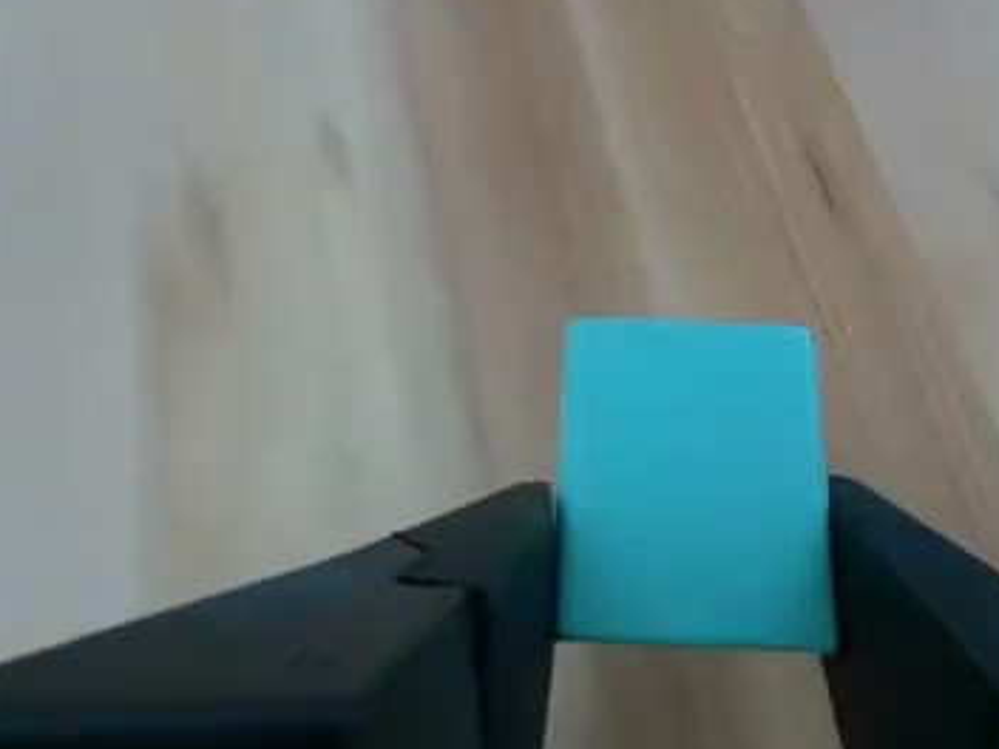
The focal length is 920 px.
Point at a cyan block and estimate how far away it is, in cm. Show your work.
Pixel: (696, 497)
Edges: (692, 644), (704, 320)
Apparent size = sqrt((704 - 692)^2 + (644 - 320)^2) = 324 px
Real size ≈ 3.6 cm
Distance from the camera = focal length * real size / apparent size = 920 * 3.6 / 324 = 10.2 cm
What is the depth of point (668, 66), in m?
0.173
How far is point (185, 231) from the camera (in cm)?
16.9
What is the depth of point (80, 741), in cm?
3.5
